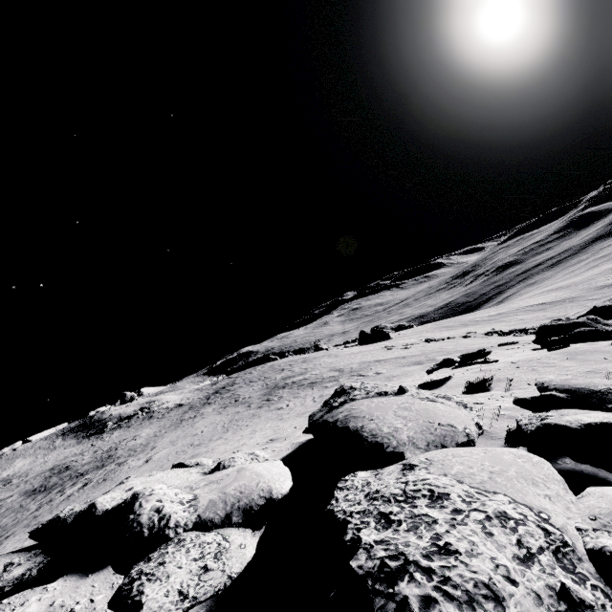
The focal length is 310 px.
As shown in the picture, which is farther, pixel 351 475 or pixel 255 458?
pixel 255 458

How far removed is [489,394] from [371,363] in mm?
17833

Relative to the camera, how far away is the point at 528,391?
5.93m

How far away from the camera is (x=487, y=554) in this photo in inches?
44.9

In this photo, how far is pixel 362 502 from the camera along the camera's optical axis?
1.70m

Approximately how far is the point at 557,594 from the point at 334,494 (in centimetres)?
113

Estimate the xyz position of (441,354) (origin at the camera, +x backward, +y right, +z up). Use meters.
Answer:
(-19.89, 8.80, -3.14)

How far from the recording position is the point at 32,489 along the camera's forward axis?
94.8 ft

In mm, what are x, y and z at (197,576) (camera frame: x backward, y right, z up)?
(-1509, -535, -1332)

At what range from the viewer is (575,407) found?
3.72m

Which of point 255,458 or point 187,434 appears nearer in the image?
point 255,458

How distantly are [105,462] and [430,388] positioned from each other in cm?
2974

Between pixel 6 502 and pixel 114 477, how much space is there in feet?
68.4

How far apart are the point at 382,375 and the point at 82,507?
16.4m

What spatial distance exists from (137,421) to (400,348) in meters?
47.9

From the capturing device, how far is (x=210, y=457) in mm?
10516

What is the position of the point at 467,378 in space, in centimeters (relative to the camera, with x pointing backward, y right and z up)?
(-814, 429, -192)

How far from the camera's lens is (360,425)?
116 inches

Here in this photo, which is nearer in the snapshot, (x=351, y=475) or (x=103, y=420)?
(x=351, y=475)

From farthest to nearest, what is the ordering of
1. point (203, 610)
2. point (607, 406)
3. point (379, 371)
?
1. point (379, 371)
2. point (607, 406)
3. point (203, 610)

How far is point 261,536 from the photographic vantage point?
8.91 ft

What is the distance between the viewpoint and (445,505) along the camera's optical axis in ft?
4.88

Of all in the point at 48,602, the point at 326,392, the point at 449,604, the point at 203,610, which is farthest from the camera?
the point at 326,392
